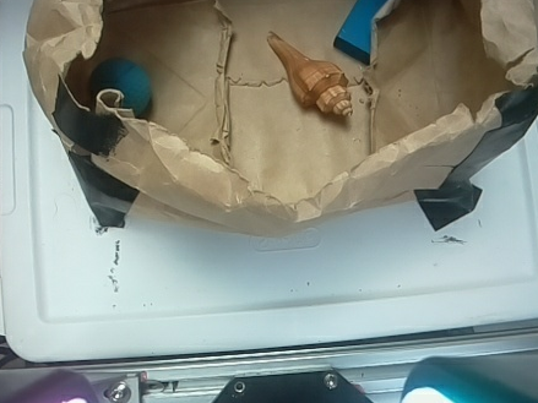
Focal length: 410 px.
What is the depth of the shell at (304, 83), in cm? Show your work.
Real size ≈ 2.9 cm
Edge pixels: (296, 100), (316, 61)
Size in pixels = √((316 − 296)² + (100 − 61)²) = 44 px
Depth = focal length × real size ÷ size in pixels = 410 × 2.9 ÷ 44 = 27.0 cm
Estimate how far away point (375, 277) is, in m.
0.28
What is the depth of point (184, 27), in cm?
29.2
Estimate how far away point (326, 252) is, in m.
0.28
